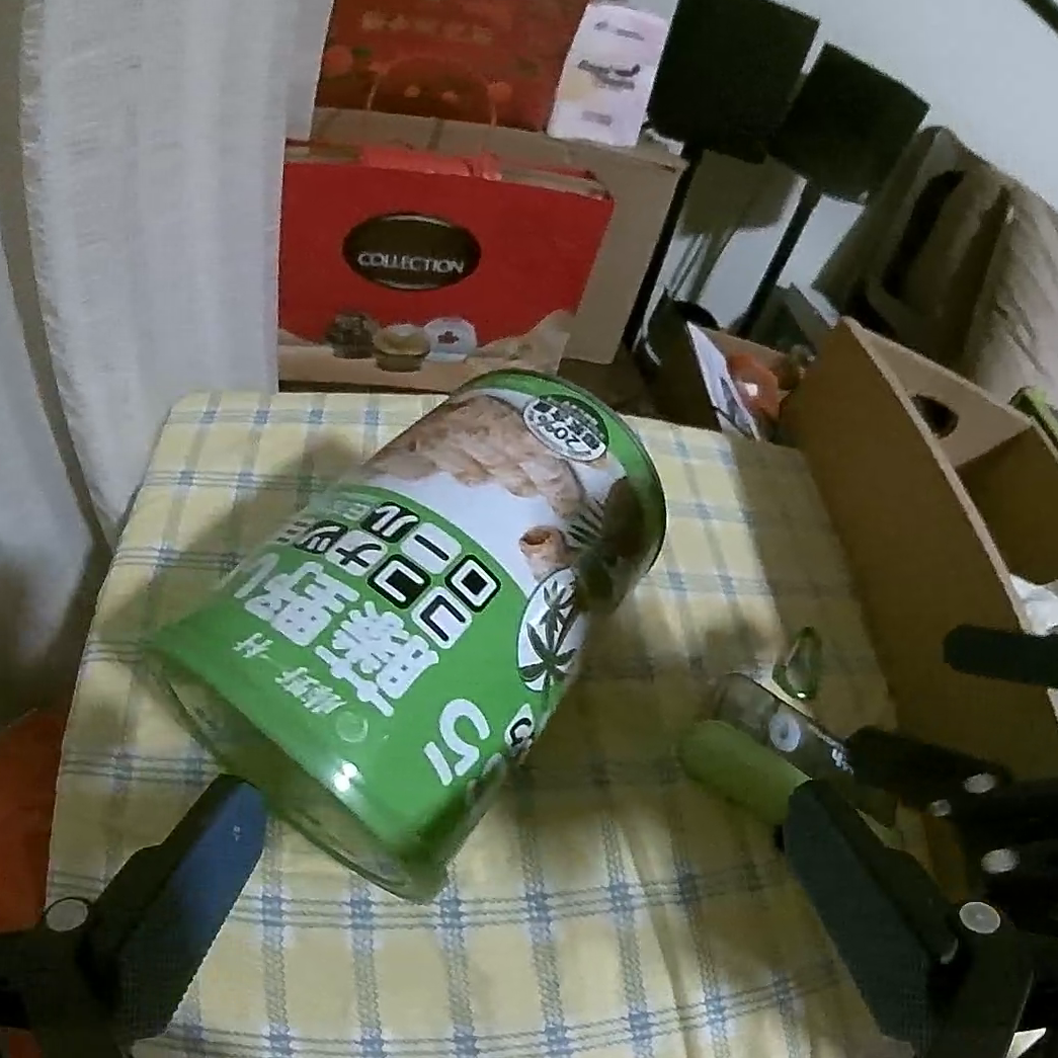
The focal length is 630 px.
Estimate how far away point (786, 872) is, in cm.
21.4
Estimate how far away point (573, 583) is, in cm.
16.6
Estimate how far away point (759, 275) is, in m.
0.97
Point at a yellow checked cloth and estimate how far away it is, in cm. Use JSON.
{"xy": [620, 1045], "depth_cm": 16.6}
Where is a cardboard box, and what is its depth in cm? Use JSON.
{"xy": [642, 176], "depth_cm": 49.9}
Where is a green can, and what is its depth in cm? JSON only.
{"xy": [373, 669], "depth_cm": 12.6}
